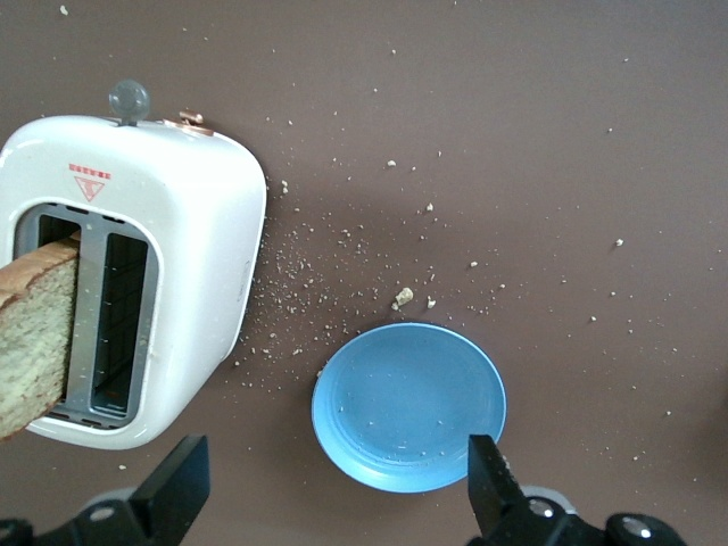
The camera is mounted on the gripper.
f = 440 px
- Is it the case that point (317, 444) lies farther from the camera than the toaster located at (181, 262)? True or false?
= True.
- Seen from the camera, which is farther off, point (562, 512) or point (297, 180)?
= point (297, 180)
- Camera distance of point (133, 120) in meters? Number only.
= 0.265
- distance point (234, 101) and point (562, 512)
Measure in meters. Number only.
= 0.391
- Measure the straight-line distance from point (317, 444) to the toaster located at (181, 262). Measure in meters. Number only.
= 0.300
- Let me know the depth of point (428, 24). Measure in meters. Number only.
= 0.369
- If I'm looking through this camera, how far away is point (234, 101) in meters? Number only.
= 0.388
- what is distance of point (322, 251) to the camera
Measure in meters. Number only.
= 0.426
